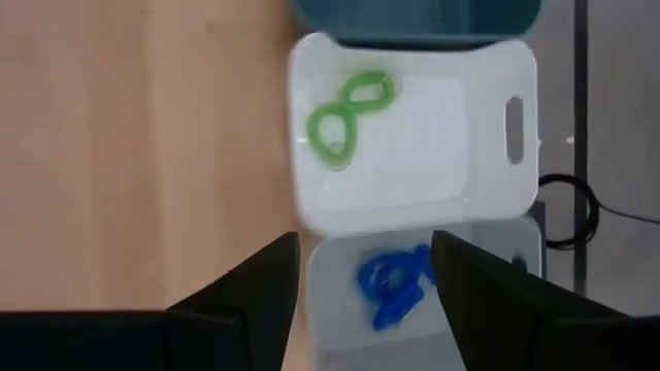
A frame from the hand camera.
In this image, is the green spring keychain @ [335, 155] less than 0.3 m from the tips of the fingers?
Answer:
yep
